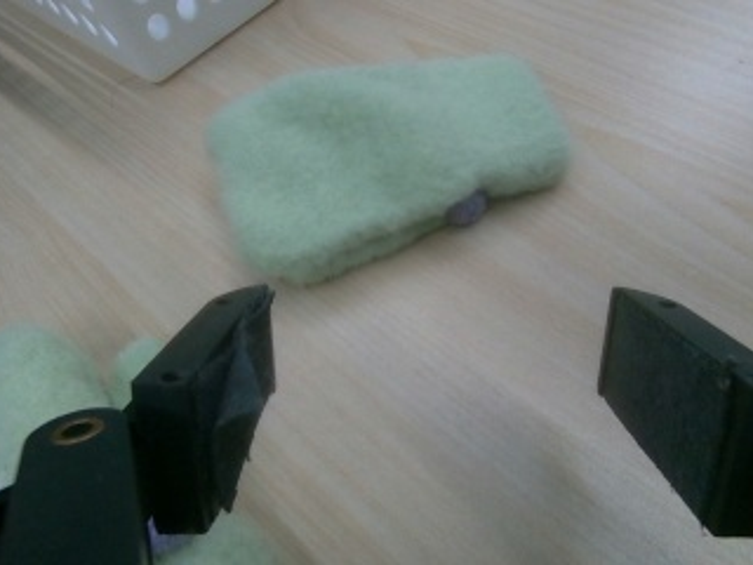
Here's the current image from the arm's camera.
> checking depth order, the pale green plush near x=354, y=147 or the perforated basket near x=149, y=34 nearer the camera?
the pale green plush
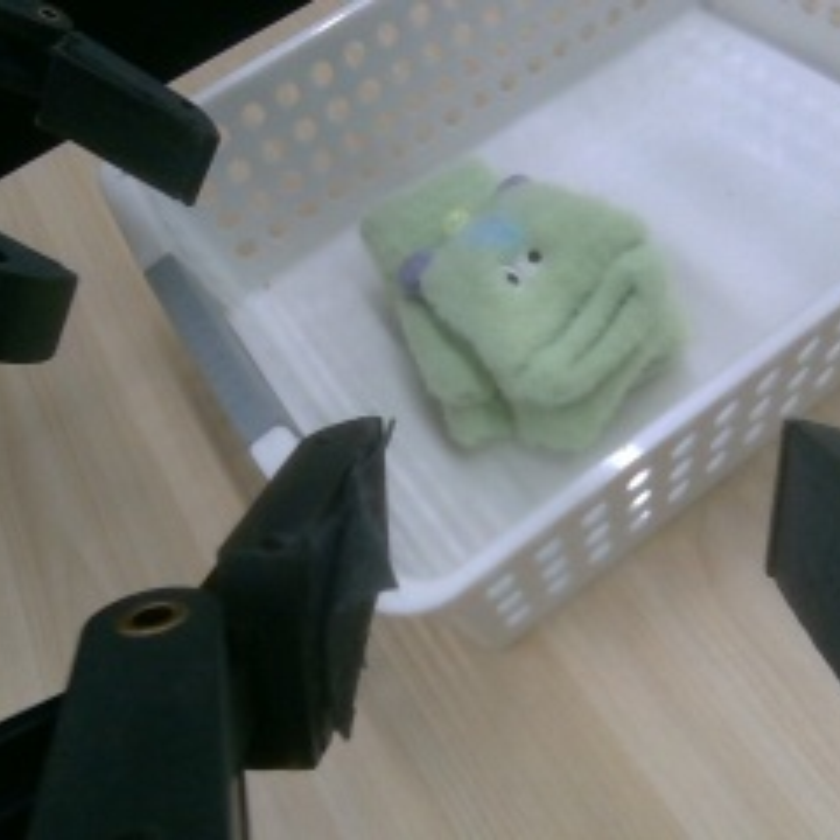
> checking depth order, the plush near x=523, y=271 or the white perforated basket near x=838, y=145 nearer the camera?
the plush
